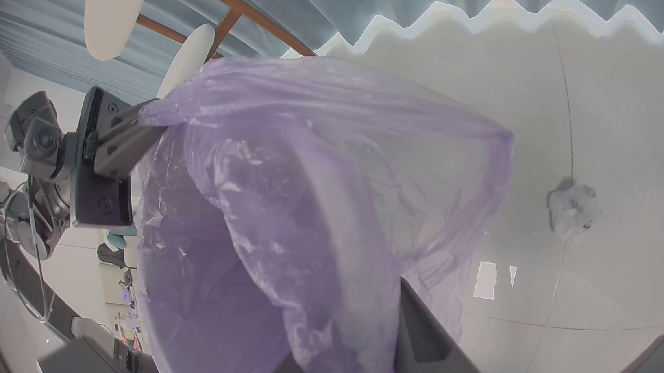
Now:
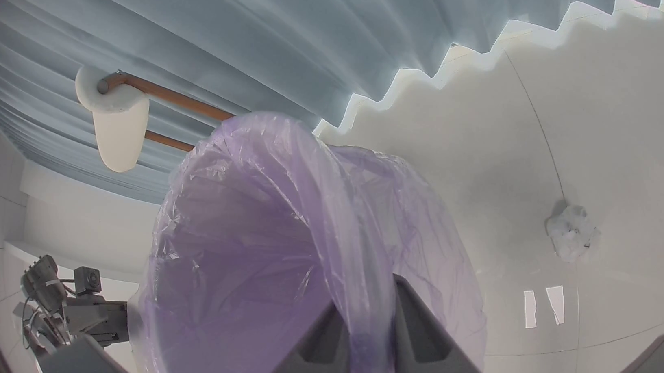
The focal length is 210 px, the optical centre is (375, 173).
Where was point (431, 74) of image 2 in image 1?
[471, 15]
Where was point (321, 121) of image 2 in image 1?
[336, 35]
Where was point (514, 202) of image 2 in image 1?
[523, 166]
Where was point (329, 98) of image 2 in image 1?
[351, 11]
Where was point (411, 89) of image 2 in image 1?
[442, 24]
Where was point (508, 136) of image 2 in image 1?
[534, 100]
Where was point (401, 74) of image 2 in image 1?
[436, 7]
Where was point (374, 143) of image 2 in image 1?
[389, 70]
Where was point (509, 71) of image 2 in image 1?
[550, 40]
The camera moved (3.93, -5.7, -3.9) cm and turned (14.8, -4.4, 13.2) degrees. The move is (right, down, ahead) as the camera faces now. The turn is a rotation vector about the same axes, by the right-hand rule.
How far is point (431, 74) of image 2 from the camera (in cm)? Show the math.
In image 1: (471, 15)
Lens distortion: too large to triangulate
Depth ≈ 58.2 cm
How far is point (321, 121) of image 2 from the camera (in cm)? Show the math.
In image 1: (336, 35)
Lens distortion: too large to triangulate
Depth ≈ 86.3 cm
